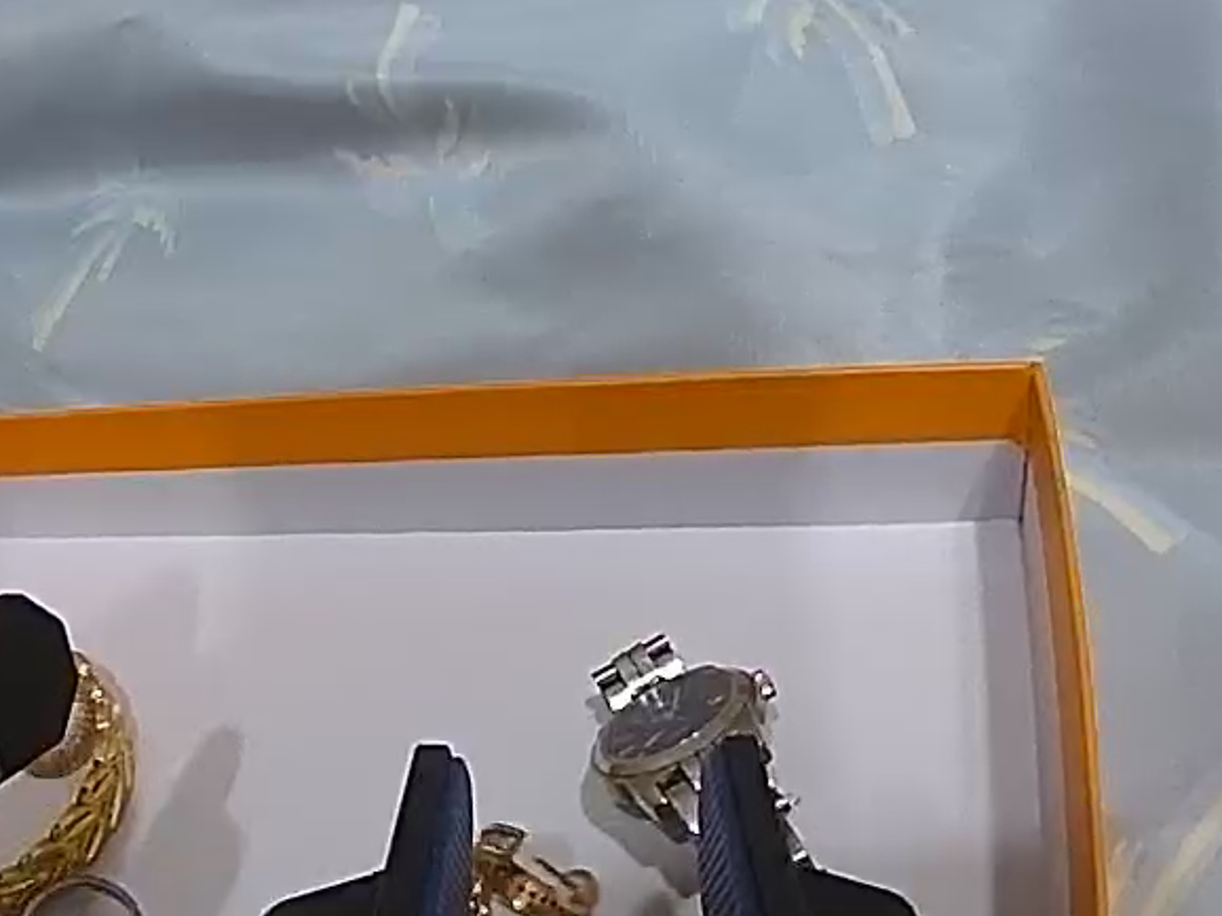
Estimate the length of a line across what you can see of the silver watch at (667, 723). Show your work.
True size ≈ 2.1 cm
Endpoints: (617, 792), (711, 665)
Apparent size = √((711 − 617)² + (792 − 665)²) = 158 px
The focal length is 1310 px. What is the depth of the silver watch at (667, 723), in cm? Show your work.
Distance from the camera = focal length × true size / apparent size = 1310 × 2.1 / 158 = 17.4 cm
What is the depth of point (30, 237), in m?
0.295
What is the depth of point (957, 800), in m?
0.163
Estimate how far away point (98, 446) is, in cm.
22.0
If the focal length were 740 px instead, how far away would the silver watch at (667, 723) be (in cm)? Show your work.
Distance from the camera = focal length × true size / apparent size = 740 × 2.1 / 158 = 9.8 cm
